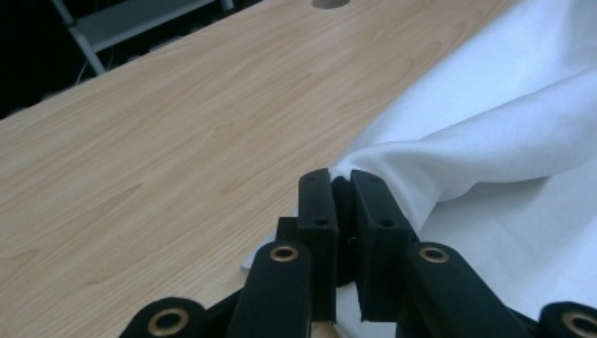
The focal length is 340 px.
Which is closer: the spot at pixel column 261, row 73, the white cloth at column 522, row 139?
the white cloth at column 522, row 139
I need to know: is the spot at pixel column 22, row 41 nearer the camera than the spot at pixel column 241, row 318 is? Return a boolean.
false
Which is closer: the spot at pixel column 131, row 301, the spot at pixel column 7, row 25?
the spot at pixel column 131, row 301
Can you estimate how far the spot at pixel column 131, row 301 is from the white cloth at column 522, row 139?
8.5 in
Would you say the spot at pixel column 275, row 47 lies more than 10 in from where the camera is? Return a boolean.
true
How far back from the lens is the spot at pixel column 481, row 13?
14.2 in
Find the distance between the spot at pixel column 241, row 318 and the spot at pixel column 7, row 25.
74.0 in
